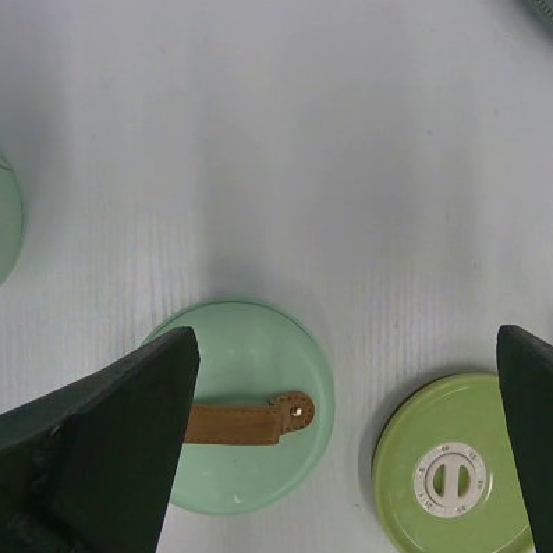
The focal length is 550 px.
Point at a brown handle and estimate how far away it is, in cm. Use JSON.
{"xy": [215, 425], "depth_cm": 25.2}
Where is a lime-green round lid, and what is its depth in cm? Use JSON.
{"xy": [445, 474], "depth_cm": 30.0}
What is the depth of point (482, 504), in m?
0.306
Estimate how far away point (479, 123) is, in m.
0.313
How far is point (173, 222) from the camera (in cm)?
27.8
